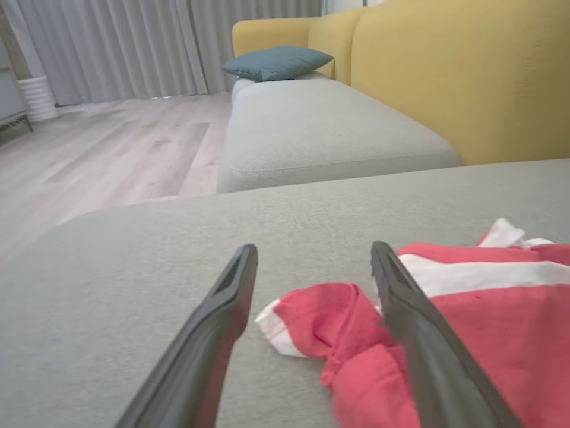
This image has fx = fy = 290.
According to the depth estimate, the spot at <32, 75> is 3.0 m from the camera.
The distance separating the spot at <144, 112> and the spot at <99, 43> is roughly 1.1 m.
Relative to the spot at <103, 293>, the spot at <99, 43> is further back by 2.9 m.
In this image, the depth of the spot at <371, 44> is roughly 1.2 m.
